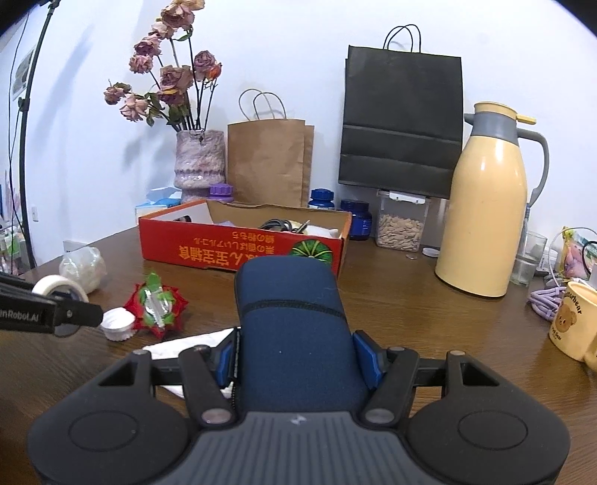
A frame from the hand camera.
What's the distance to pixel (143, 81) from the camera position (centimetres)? The depth is 65.8 cm.
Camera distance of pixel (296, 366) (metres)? That's 0.108 m.
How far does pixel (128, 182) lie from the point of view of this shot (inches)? Estimated at 31.3 in.
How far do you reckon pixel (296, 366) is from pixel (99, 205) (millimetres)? Around 1120 mm.
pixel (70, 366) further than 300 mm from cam no
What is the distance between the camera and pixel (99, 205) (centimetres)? 85.8 cm.
